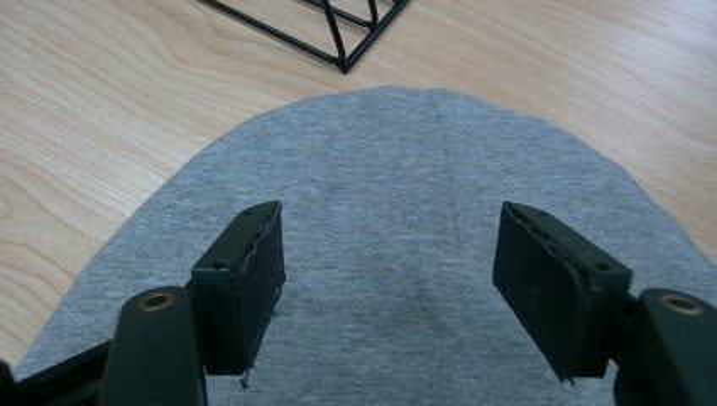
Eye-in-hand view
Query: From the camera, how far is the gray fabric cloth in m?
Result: About 0.145 metres.
